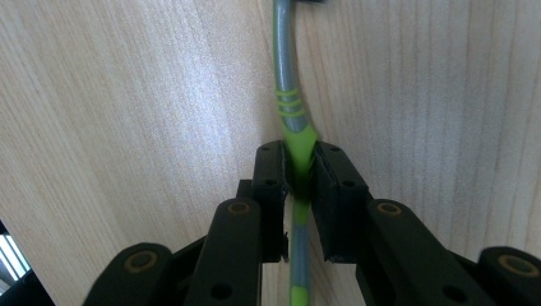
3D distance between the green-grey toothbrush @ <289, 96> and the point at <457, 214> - 8.5 centimeters.
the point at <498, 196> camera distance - 10.9 centimeters.
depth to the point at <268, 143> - 10.4 centimeters.
